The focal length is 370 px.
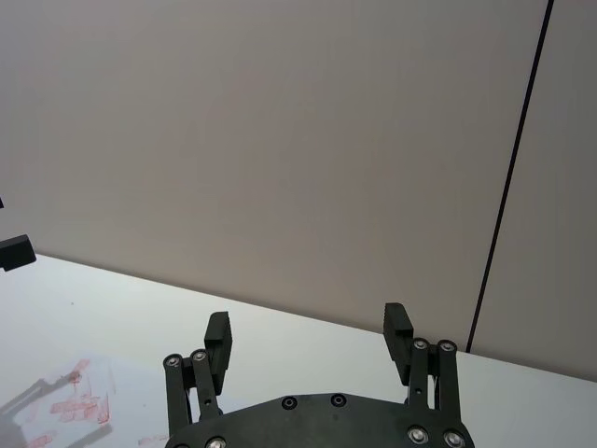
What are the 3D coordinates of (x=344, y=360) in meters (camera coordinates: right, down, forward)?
(0.053, 0.152, 0.408)

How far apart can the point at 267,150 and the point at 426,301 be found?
0.826 feet

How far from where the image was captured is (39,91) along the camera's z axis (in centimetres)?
49.5

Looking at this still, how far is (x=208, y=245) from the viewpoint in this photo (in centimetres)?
49.7

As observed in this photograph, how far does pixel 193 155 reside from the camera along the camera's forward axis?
452mm

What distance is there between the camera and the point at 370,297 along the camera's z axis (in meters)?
0.444

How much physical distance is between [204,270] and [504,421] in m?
0.387

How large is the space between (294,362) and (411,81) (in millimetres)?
314

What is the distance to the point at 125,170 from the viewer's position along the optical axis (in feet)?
1.628

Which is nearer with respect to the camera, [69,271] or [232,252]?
[232,252]

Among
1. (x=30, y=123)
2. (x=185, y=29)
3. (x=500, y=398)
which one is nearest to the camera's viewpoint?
(x=500, y=398)

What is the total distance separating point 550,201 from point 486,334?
0.164 m

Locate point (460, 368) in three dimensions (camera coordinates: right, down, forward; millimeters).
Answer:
(177, 156, 396)

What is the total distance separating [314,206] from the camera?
0.424 metres

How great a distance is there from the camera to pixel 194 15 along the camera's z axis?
0.386 m

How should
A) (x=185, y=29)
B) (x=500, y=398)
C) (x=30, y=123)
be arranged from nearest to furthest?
(x=500, y=398) < (x=185, y=29) < (x=30, y=123)

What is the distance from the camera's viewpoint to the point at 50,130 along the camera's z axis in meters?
0.514

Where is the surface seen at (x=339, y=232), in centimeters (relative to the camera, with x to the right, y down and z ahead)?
(4.9, 1.0, 42.6)

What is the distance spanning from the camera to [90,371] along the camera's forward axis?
396mm

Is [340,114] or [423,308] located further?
[423,308]

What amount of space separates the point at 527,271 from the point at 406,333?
288mm

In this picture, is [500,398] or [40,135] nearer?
[500,398]

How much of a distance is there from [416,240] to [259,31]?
27.3 cm
